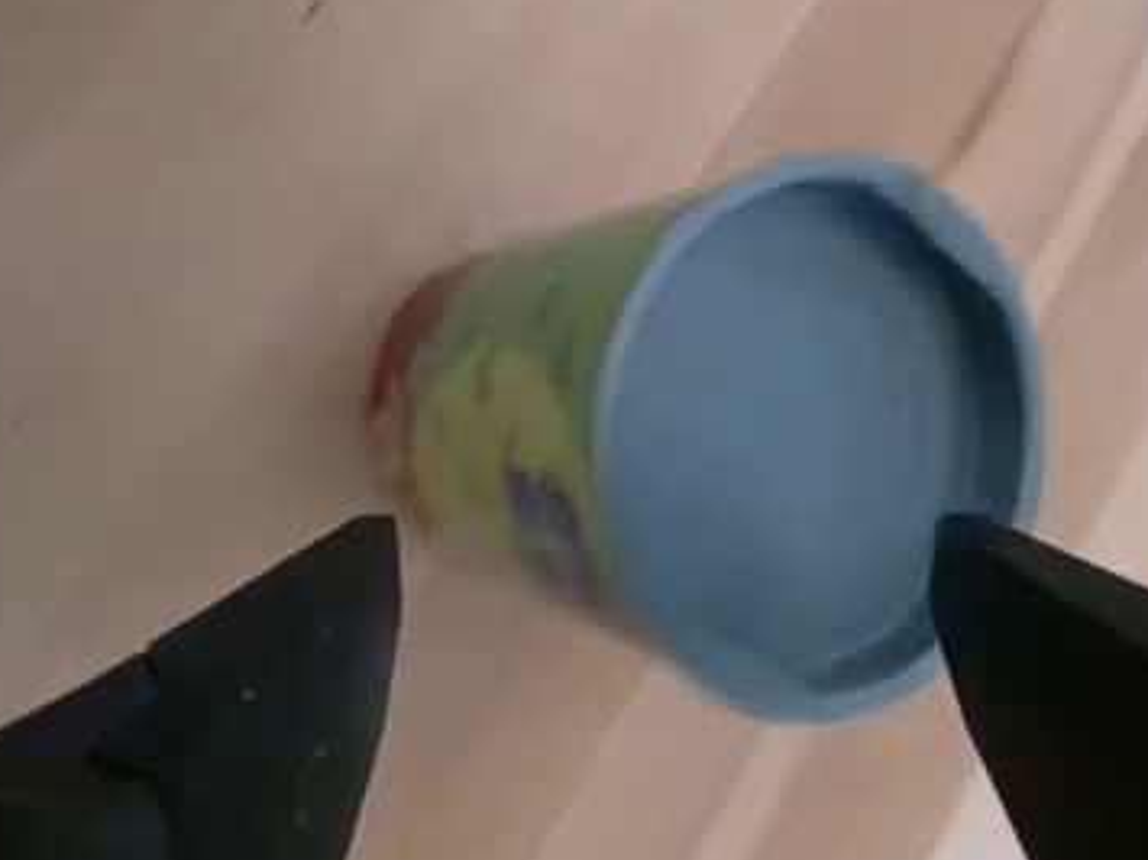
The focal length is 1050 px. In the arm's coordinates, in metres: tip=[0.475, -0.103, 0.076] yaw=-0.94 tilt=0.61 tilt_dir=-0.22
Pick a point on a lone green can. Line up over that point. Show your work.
Lone green can: pixel (735, 441)
Where the gripper would land: (652, 578)
Error right in the image ≈ 0.011 m
Error up in the image ≈ 0.015 m
Image right, in the arm's axes = (cos(yaw), sin(yaw)) = (cos(-0.94), sin(-0.94)) = (0.590, -0.808)
Image up, in the arm's axes = (-sin(yaw), cos(yaw)) = (0.808, 0.590)
Move = error right * image right + error up * image up = 0.011 * (0.590, -0.808) + 0.015 * (0.808, 0.590) = (0.019, 0.000) m
New position = tip + move = (0.475, -0.103) + (0.019, 0.000) = (0.494, -0.103) m
Distance to move = sqrt(0.019^2 + 0.000^2) = 0.019 m
Lined up before moving (within 0.02 m)? 0.019 < 0.02, so yes
